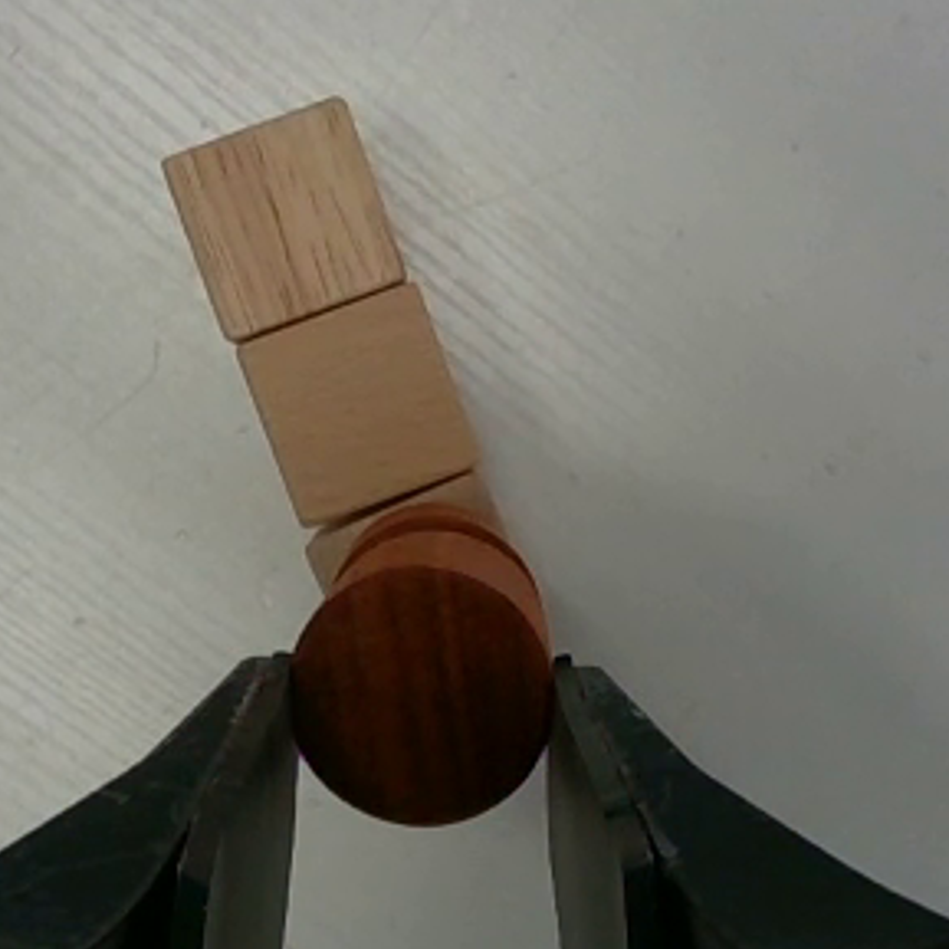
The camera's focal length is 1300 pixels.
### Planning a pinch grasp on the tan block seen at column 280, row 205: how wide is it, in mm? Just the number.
29

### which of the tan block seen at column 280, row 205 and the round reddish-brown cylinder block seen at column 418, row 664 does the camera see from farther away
tan block

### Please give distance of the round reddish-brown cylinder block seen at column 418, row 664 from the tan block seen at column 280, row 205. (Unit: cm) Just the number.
8.6

